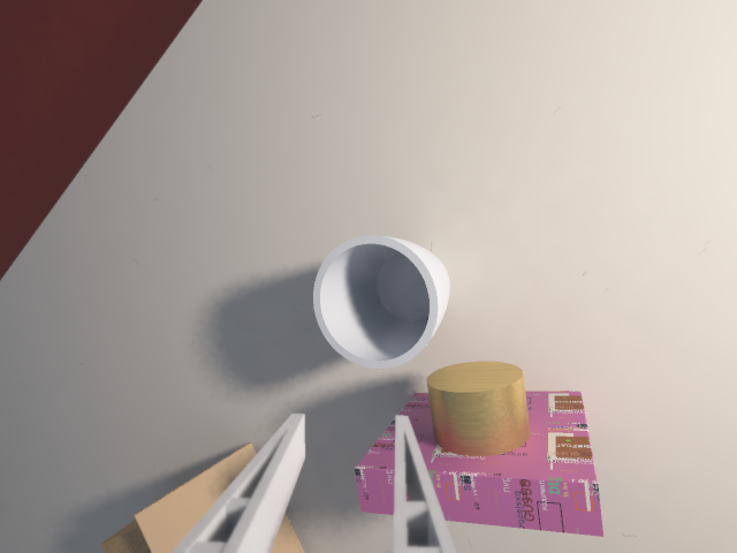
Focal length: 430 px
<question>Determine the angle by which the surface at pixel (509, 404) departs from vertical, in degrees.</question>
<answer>41</answer>
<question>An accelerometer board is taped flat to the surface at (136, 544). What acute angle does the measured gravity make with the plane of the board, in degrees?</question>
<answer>90</answer>
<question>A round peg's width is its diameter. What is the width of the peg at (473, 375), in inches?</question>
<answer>2.0</answer>
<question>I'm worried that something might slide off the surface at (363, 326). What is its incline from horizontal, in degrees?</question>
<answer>83</answer>
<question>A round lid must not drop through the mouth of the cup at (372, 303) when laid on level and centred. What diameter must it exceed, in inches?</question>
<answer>2.5</answer>
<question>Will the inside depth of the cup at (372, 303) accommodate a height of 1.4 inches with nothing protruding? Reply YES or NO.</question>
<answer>YES.</answer>
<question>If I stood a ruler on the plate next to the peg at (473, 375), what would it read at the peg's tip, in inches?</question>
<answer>1.2</answer>
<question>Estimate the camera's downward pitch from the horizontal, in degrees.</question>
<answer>66</answer>
